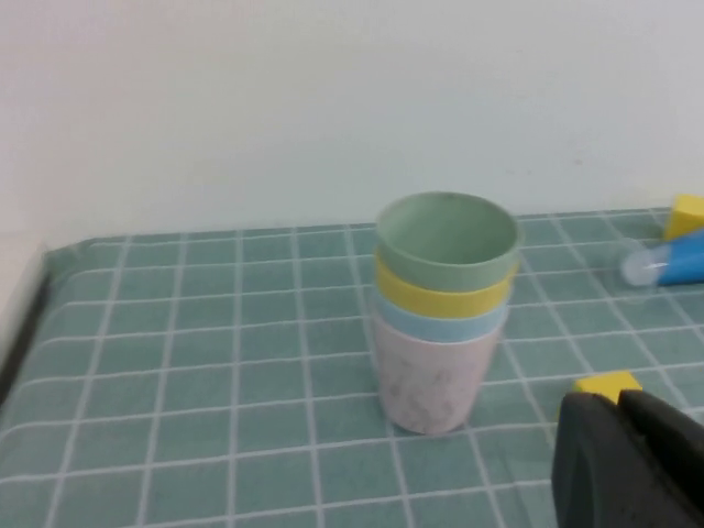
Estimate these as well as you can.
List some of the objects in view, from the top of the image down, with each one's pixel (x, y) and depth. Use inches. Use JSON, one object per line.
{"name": "green cup", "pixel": [440, 241], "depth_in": 16.2}
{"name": "blue plastic bottle", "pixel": [680, 260], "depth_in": 21.9}
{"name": "yellow cup", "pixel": [411, 298], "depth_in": 14.0}
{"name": "light blue cup", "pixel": [442, 330], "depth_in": 14.2}
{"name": "pink cup", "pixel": [427, 387], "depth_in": 15.4}

